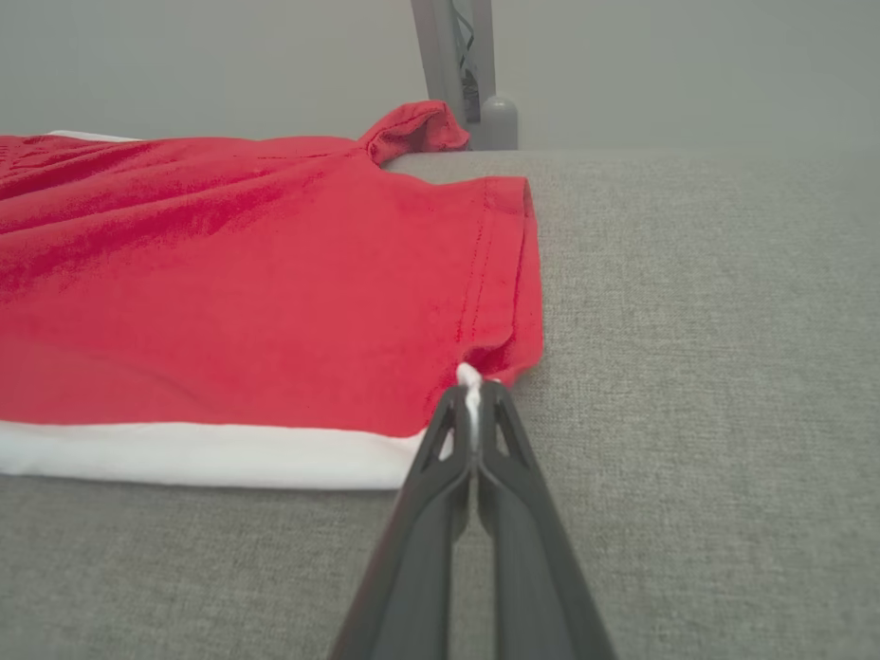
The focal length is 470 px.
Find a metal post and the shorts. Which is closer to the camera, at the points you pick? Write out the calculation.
Metal post: at (447, 53), depth: about 43.8 cm
Shorts: at (241, 281), depth: about 18.0 cm
Depths: 18.0 < 43.8
Closer to the camera: shorts
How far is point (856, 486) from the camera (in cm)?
11.7
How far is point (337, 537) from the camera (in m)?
0.127
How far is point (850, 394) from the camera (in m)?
0.132
